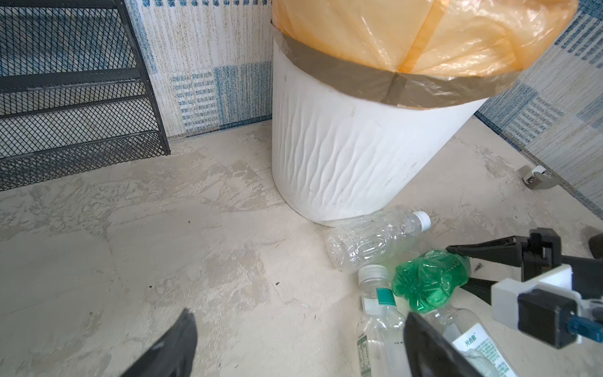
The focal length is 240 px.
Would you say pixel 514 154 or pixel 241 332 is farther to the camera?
pixel 514 154

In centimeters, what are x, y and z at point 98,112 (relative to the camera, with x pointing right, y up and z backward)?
(-29.6, 10.3, -34.7)

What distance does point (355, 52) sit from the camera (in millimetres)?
172

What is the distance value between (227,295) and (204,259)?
0.184 feet

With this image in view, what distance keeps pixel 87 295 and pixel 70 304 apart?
0.016 m

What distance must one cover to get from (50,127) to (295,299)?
1.345 feet

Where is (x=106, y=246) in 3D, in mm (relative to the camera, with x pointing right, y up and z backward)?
(-254, -71, -313)

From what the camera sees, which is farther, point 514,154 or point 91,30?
point 514,154

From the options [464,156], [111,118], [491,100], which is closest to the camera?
[111,118]

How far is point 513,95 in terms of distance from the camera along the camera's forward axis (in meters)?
0.625

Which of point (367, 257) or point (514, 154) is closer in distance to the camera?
point (367, 257)

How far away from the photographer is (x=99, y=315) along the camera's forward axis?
10.67 inches

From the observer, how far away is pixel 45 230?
0.310 meters

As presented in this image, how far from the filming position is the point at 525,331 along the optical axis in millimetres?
194

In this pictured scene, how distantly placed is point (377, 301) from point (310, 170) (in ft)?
0.579

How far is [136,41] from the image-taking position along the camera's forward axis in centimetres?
30.2

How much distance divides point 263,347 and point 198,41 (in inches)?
16.03

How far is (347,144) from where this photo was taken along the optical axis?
240 millimetres

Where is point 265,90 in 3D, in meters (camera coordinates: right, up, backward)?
(-0.073, 0.184, -0.480)

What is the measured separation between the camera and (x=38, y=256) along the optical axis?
293mm

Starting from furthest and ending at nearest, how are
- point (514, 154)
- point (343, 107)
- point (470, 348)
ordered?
point (514, 154)
point (470, 348)
point (343, 107)

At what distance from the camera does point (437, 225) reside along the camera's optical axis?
1.393 ft

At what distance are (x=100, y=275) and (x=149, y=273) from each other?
5.5 centimetres
